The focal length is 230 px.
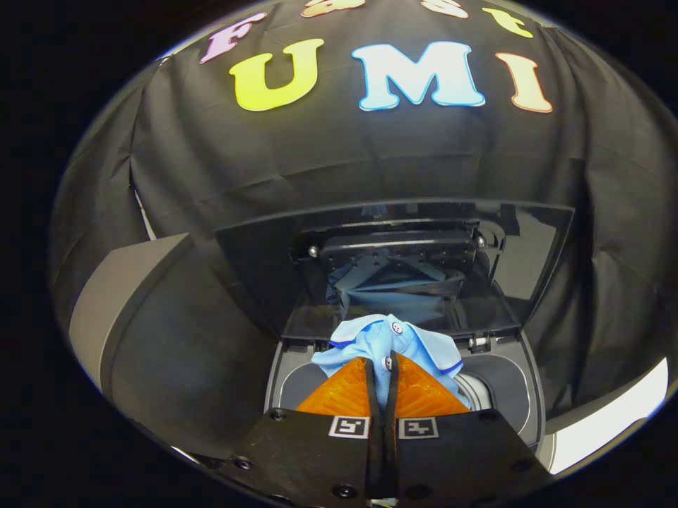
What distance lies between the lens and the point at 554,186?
0.510 meters

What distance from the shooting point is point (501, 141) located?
0.485 m

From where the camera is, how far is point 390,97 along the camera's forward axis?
0.499 meters

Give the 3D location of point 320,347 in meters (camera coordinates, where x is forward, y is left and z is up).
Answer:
(0.301, 0.031, -0.149)

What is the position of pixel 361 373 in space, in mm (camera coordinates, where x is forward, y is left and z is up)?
(106, -9, -72)

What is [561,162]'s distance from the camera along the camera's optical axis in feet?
1.486

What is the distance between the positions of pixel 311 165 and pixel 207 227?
18.23 inches

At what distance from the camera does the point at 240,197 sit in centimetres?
73.0

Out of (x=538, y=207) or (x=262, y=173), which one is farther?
(x=262, y=173)

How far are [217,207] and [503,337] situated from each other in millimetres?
887

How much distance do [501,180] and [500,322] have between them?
580 millimetres

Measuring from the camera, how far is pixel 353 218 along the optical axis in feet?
0.651

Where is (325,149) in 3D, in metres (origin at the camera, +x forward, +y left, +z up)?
(0.632, 0.057, 0.359)

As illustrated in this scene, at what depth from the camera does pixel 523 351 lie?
0.612 feet

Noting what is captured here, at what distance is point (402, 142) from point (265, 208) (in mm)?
495

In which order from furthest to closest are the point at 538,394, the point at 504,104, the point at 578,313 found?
the point at 578,313
the point at 504,104
the point at 538,394

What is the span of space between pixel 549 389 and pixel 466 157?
1.017 metres

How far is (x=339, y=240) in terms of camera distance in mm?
210

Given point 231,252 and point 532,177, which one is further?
point 532,177

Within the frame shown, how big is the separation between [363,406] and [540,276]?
0.226 metres

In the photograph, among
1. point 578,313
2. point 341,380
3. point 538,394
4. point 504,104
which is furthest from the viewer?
point 578,313

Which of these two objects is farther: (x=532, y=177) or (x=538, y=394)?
(x=532, y=177)

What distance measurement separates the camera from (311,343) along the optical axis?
1.009 feet
